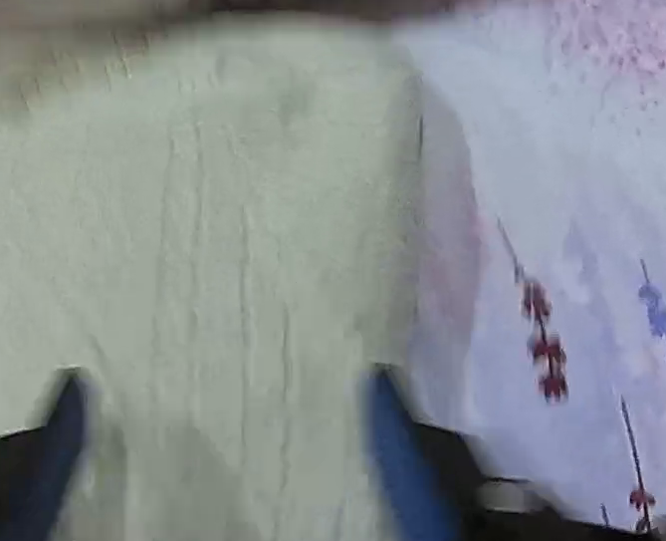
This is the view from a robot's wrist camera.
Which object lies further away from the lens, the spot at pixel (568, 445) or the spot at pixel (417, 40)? The spot at pixel (417, 40)
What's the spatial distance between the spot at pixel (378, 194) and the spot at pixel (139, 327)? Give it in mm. 84 millimetres
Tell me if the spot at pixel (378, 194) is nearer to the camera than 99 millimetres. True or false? False
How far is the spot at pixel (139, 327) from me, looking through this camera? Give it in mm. 180 millimetres
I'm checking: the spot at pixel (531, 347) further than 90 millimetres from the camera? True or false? True
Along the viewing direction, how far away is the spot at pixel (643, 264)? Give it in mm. 175 millimetres
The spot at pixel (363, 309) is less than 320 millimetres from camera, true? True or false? True
